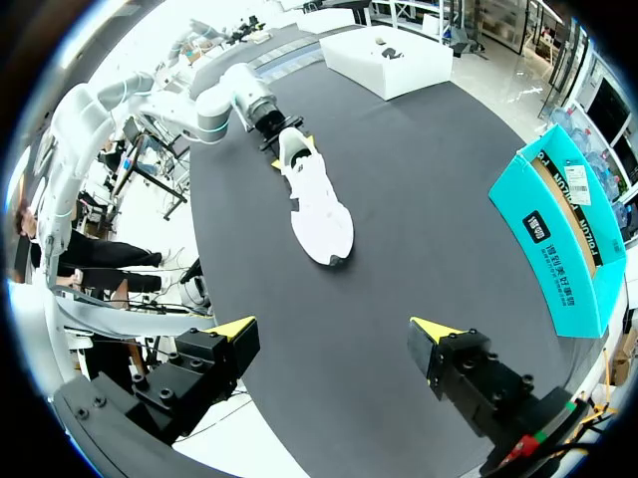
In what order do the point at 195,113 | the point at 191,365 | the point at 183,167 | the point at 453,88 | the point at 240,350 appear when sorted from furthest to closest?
the point at 183,167 → the point at 453,88 → the point at 195,113 → the point at 240,350 → the point at 191,365

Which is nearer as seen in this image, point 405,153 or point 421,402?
point 421,402

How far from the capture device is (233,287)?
17.19 inches

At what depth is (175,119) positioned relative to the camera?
400 mm

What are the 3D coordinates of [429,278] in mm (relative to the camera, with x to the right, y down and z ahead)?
(175, 61, 354)

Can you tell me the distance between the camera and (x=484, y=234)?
1.139 feet

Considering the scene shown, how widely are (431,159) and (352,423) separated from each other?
593 mm

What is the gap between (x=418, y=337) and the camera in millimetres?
94

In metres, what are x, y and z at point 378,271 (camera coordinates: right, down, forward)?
(0.082, 0.048, 0.378)

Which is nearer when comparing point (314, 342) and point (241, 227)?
point (314, 342)

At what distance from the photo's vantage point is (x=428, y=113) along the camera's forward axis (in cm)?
45.7

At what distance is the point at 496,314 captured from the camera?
30.0cm

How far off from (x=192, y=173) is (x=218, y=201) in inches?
9.71

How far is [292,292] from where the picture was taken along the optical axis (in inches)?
15.88

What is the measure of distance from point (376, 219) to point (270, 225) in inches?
9.15

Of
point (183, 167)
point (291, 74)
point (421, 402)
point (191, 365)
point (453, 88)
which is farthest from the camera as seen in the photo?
point (183, 167)

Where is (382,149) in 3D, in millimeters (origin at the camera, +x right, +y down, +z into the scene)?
(114, -225, 450)

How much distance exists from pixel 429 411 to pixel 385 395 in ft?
0.335

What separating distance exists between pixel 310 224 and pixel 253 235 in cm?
17.5

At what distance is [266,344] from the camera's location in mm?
385

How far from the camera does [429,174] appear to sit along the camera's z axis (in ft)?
1.338

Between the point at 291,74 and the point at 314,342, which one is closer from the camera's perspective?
the point at 314,342

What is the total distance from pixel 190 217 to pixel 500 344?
2.130 metres
